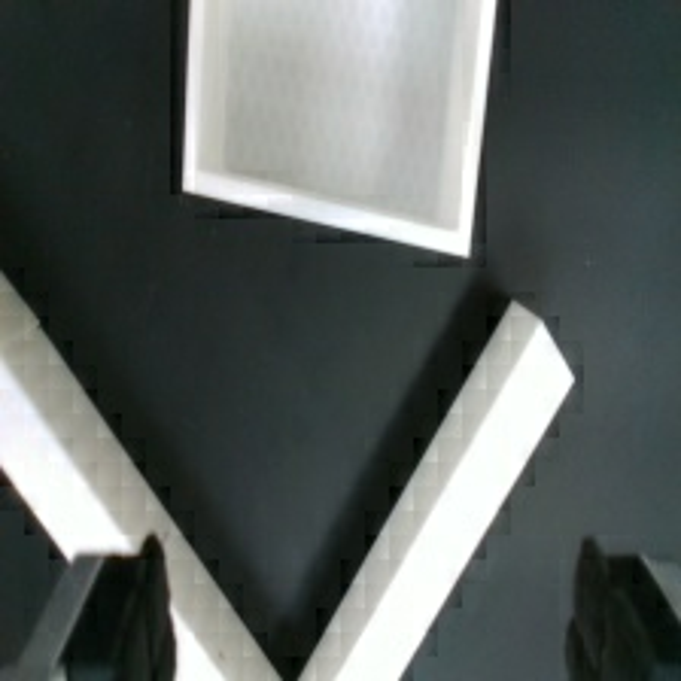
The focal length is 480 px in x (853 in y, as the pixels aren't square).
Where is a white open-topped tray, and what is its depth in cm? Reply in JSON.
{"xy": [363, 117], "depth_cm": 20.9}
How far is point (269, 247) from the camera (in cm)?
21.3
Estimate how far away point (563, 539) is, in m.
0.23
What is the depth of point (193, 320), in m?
0.21
